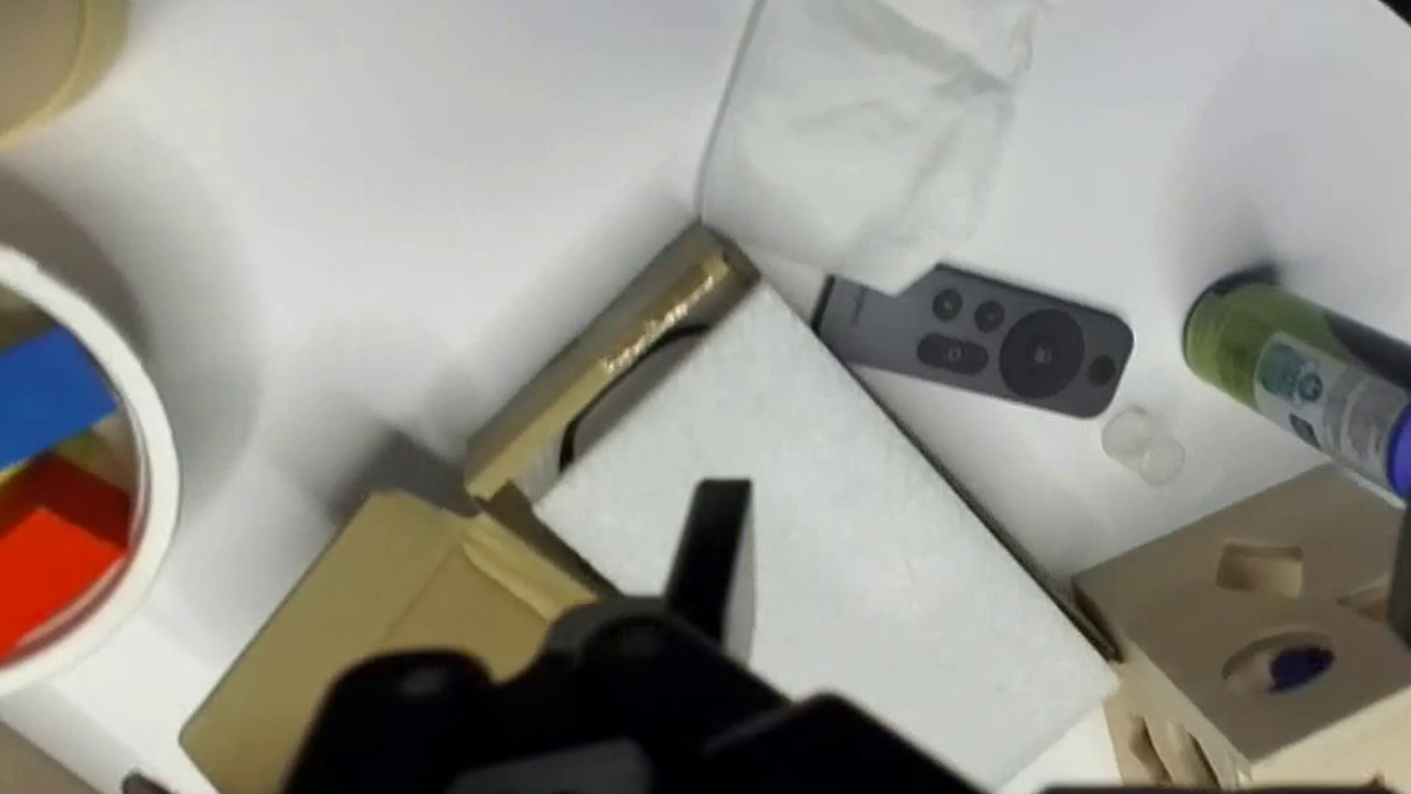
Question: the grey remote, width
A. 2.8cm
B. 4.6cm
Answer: B.

